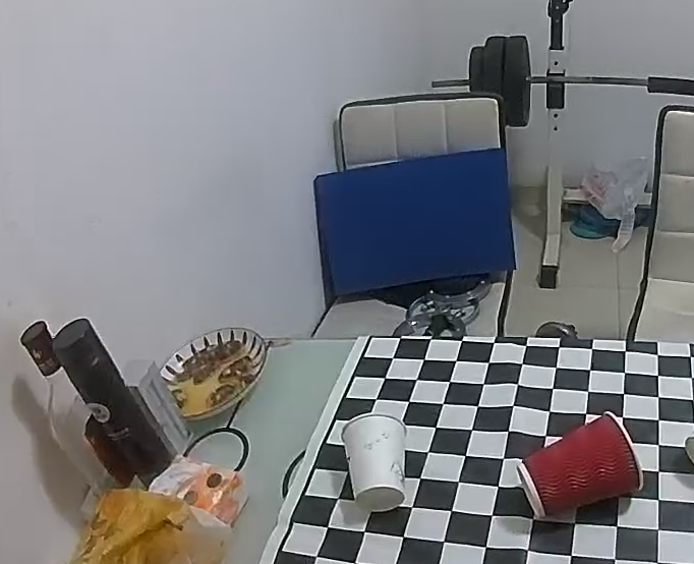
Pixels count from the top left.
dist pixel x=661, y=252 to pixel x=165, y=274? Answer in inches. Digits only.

41.2

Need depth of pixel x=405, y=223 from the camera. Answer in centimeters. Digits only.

145.2

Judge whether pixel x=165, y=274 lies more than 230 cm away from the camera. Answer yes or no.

no

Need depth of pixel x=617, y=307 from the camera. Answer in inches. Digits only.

75.5

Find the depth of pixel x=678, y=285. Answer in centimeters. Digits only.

129.1

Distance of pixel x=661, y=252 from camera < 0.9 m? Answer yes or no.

no

